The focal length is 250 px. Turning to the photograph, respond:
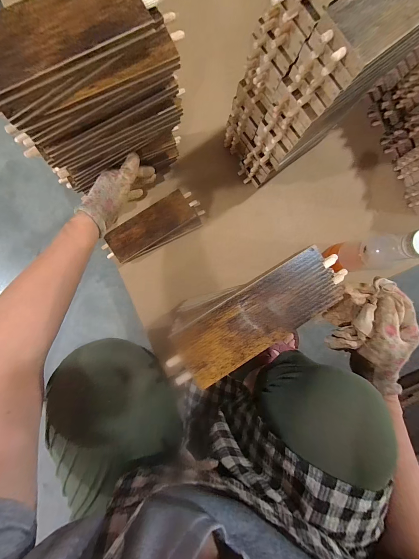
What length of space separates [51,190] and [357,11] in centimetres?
67.7

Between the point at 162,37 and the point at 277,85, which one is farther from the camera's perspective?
the point at 277,85

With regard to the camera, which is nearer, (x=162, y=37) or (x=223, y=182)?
(x=162, y=37)

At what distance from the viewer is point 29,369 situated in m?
0.265

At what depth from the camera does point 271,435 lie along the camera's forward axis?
0.282m

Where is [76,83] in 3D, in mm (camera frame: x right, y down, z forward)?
(-129, -190, 242)

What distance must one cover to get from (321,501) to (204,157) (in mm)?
564

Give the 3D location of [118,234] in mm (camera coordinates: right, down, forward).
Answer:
(-178, -88, 486)

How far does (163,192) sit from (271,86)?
0.270 m

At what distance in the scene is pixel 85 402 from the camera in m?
0.262

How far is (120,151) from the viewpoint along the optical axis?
37.2 cm

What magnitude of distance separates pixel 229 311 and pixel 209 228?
294 mm

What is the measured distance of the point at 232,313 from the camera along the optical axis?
10.18 inches

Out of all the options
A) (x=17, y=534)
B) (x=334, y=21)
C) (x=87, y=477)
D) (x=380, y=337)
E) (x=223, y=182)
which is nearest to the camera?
(x=17, y=534)

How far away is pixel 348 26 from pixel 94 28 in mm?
236

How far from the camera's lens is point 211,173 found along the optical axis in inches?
20.84

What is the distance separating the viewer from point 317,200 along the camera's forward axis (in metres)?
0.552

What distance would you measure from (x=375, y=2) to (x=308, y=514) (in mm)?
496

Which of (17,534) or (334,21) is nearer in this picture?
(17,534)

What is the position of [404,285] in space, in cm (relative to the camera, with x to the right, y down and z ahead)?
(55.3, 1.6, 70.4)

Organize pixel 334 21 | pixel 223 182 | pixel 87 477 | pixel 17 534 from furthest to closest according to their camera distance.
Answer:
pixel 223 182 > pixel 87 477 > pixel 334 21 > pixel 17 534

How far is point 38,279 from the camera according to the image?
0.967ft

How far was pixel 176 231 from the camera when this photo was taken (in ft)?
1.647
